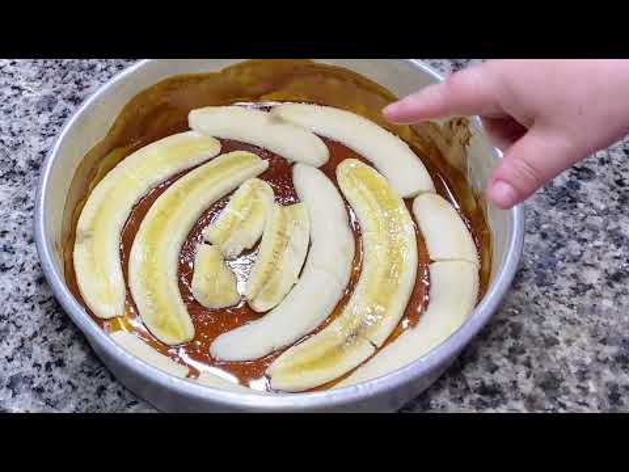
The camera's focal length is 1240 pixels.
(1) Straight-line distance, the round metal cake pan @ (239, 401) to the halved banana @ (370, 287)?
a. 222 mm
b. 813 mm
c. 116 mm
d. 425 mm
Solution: c.
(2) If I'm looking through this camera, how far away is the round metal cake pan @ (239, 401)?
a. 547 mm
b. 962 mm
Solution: a.
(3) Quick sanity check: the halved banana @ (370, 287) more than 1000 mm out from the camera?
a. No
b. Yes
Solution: a.
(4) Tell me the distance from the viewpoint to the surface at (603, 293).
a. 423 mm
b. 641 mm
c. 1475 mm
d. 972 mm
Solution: b.
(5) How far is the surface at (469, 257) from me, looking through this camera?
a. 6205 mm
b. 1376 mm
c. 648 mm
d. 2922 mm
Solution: c.
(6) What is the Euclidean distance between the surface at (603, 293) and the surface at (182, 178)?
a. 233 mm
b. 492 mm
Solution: a.
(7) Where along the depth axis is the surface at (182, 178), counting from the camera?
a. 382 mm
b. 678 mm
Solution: b.
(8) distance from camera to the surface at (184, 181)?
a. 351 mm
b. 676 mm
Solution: b.
